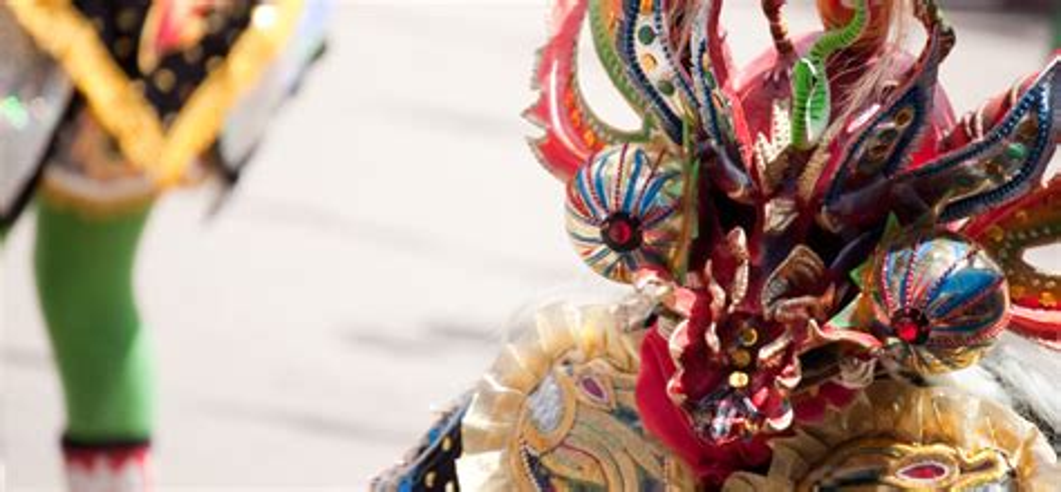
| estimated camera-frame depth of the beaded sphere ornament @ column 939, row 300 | 298.2 cm |
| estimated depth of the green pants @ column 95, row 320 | 490.3 cm |
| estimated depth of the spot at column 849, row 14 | 306.7 cm |
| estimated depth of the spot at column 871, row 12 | 304.6 cm |
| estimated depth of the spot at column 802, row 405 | 309.0 cm |
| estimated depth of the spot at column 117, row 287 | 488.0 cm |
